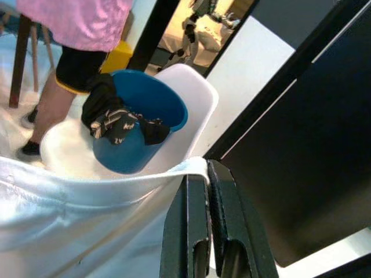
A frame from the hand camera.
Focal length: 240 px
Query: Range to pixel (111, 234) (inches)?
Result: Its depth is about 4.4 in.
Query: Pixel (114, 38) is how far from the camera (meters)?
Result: Roughly 0.753 m from the viewpoint.
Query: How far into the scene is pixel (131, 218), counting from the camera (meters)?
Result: Somewhere near 0.106 m.
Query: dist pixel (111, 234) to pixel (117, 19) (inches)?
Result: Roughly 29.1 in in a straight line.
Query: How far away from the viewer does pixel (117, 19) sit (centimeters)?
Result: It's 70.9 cm away.
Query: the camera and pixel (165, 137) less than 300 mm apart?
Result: No
